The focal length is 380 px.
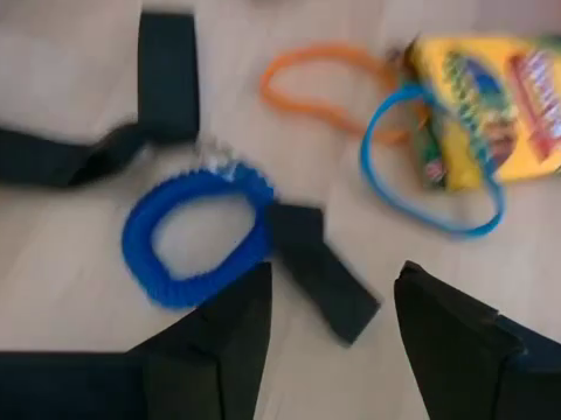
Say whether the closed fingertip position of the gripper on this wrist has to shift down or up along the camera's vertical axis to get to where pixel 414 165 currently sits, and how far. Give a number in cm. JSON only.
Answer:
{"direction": "up", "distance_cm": 3.9}

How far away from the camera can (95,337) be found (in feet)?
0.387

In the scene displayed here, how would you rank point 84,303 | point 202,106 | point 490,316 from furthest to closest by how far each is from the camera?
1. point 202,106
2. point 84,303
3. point 490,316

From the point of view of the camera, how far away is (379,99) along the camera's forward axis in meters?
0.159

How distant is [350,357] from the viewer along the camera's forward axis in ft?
0.419

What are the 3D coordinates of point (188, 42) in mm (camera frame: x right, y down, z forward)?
(-35, -64, 146)

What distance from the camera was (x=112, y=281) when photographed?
0.404 ft

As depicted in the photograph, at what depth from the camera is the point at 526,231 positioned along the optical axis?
0.153 meters

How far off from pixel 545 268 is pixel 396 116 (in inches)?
3.45

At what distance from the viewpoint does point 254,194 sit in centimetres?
13.6

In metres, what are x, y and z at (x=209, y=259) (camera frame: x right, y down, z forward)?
(-0.024, 0.017, 0.130)

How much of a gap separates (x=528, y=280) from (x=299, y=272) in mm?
95

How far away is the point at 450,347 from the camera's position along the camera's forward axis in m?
0.073

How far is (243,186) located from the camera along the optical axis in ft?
0.448

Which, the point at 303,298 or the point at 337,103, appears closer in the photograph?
the point at 303,298

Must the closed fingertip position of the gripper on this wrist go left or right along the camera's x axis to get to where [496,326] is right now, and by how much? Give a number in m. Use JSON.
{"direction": "right", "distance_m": 0.025}

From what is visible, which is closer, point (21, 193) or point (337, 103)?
point (21, 193)

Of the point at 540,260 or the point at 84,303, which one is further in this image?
the point at 540,260

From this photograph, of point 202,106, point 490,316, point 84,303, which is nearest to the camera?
point 490,316

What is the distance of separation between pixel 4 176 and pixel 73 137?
0.080 feet

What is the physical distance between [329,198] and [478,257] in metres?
0.064

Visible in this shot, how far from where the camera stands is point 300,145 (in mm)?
147

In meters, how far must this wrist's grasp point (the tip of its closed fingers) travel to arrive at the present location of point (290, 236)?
0.029

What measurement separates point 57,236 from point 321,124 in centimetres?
10.2

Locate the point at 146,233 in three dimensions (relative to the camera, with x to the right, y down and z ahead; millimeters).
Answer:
(-45, 8, 128)

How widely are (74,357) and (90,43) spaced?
0.467ft

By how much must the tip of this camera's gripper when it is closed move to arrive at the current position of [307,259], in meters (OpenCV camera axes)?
(-0.005, -0.003, 0.024)
